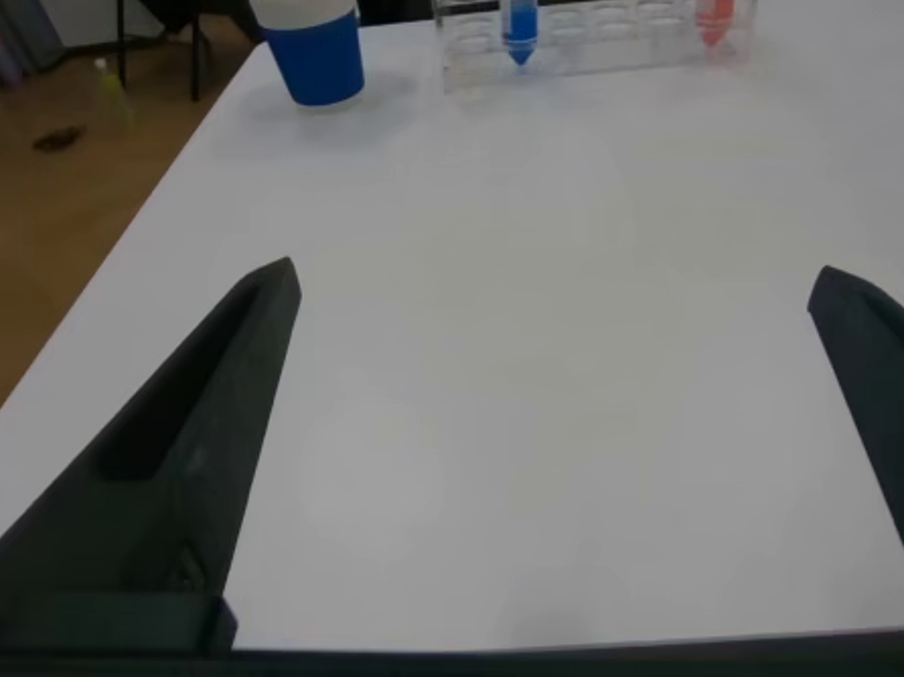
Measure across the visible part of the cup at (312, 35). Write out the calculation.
Physical size ≈ 6.3 cm
Edges: (269, 41), (357, 29)
Apparent size = √((357 - 269)² + (41 - 29)²) = 89 px
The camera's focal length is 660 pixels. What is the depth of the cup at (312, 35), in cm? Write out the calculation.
Depth = focal length × physical size / apparent size = 660 × 6.3 / 89 = 46.7 cm
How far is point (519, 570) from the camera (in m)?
0.229
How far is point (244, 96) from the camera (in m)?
0.543
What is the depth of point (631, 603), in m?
0.218
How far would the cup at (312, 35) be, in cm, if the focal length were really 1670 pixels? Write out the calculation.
Depth = focal length × physical size / apparent size = 1670 × 6.3 / 89 = 118.2 cm
